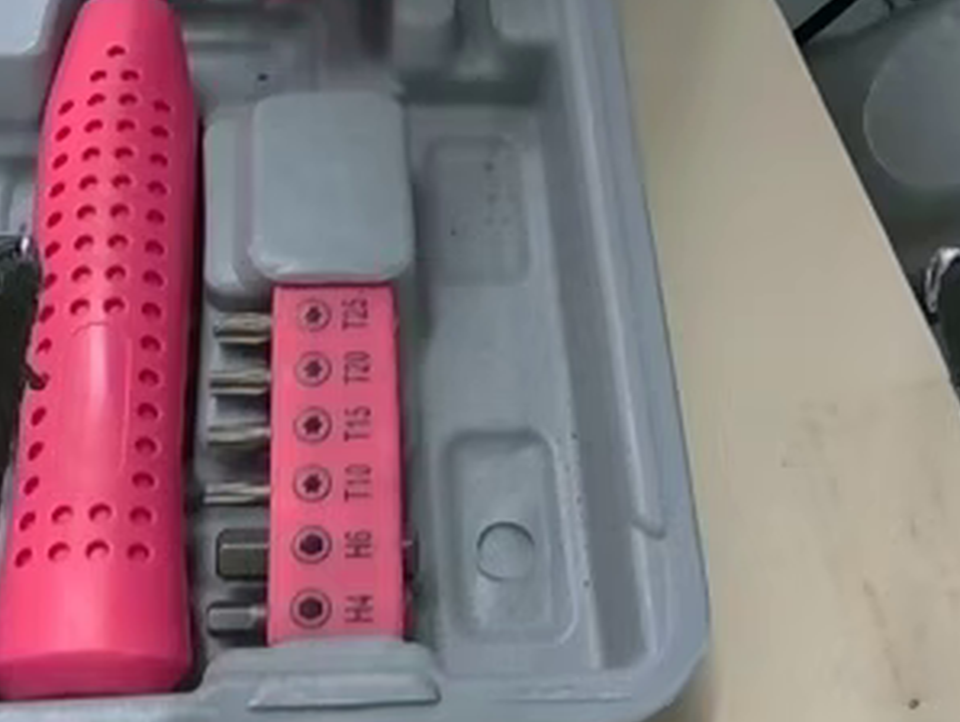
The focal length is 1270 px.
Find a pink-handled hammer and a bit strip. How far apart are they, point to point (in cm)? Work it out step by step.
Pink-handled hammer: pixel (111, 343), depth ≈ 15.6 cm
Bit strip: pixel (330, 452), depth ≈ 15.4 cm
Gap in the image plane ≈ 3.0 cm
Depth gap = 15.6 - 15.4 = 0.2 cm
Straight-line distance = sqrt(gap in the image plane^2 + depth gap^2) = sqrt(3.0^2 + 0.2^2) = 3.0 cm
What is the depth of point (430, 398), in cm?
16.9
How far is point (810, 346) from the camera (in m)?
0.199
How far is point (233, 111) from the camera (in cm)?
18.4
